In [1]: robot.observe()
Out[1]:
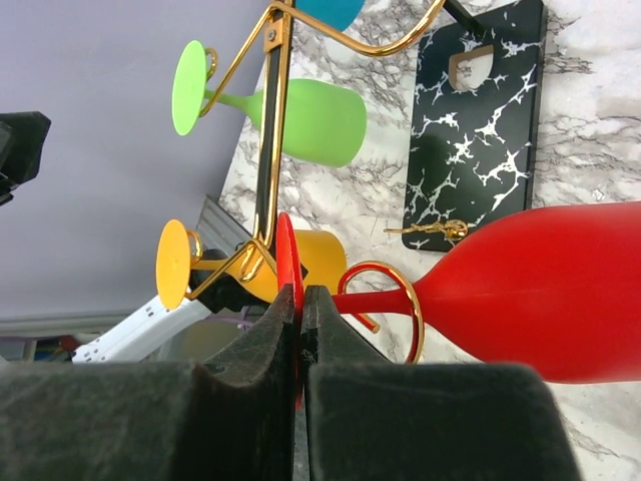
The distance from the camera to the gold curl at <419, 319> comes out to 6.2in.
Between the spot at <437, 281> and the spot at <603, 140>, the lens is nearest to the spot at <437, 281>.
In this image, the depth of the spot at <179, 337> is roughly 36.0in.
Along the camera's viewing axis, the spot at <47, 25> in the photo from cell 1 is 22.1in out.
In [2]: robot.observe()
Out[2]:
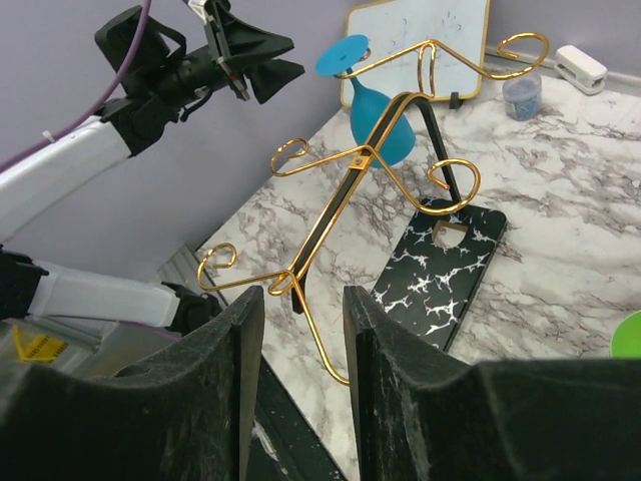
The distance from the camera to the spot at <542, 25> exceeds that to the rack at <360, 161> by 11.7in.
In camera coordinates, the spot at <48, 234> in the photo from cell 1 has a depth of 27.3in.
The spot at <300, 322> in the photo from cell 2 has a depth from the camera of 26.2in.
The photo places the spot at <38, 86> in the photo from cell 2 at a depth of 24.4in.
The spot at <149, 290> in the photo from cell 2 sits 22.5in from the camera.
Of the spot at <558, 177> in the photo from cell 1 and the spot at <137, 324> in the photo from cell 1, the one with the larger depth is the spot at <137, 324> in the photo from cell 1.
